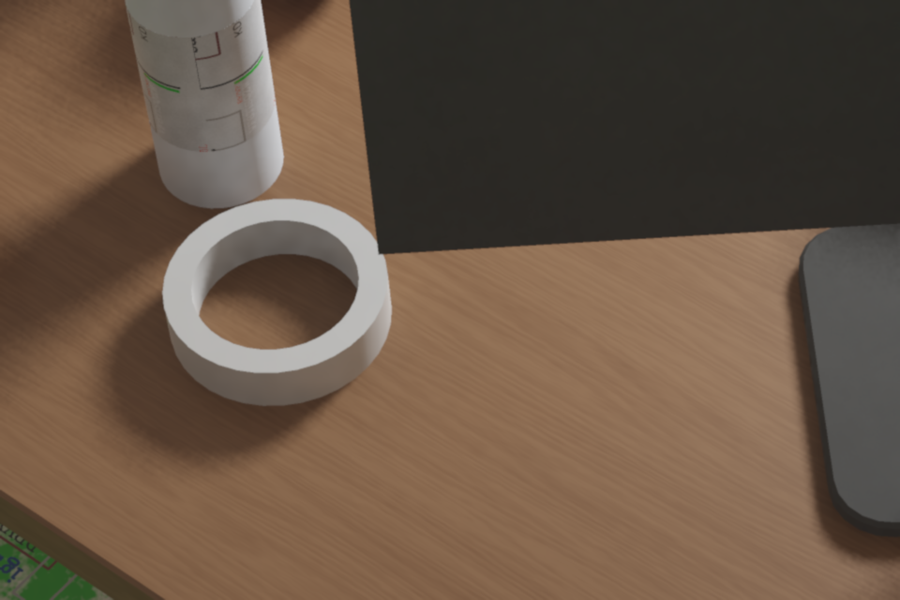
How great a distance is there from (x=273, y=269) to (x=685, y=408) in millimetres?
207

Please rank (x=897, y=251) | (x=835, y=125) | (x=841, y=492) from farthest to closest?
1. (x=897, y=251)
2. (x=841, y=492)
3. (x=835, y=125)

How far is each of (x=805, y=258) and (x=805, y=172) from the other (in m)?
0.15

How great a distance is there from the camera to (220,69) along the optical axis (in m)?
1.27

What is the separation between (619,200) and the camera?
3.769 ft

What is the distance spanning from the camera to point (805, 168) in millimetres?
1137

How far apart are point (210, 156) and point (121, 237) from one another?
0.06m

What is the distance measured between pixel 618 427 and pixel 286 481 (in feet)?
0.48

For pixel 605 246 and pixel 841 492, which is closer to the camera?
pixel 841 492

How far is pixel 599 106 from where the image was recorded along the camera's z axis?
1106 millimetres

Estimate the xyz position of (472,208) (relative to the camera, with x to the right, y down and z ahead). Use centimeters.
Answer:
(0.9, -3.7, 115.0)

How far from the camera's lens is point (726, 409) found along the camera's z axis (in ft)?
4.10

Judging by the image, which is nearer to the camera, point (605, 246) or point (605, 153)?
point (605, 153)

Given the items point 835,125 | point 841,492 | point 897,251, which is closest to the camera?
point 835,125

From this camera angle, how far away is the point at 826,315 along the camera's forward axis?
1267 millimetres

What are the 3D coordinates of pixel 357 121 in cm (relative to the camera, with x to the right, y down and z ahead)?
(-4.5, -8.7, 137.1)

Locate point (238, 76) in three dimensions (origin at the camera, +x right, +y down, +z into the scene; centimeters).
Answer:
(-9.6, -10.1, 128.0)

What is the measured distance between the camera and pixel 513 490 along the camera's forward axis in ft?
4.03

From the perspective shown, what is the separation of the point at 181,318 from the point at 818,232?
0.975ft

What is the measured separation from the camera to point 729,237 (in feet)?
4.30

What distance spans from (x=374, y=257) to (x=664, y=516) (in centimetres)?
18.3

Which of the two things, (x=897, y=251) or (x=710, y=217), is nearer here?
(x=710, y=217)

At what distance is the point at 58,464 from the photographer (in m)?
1.25
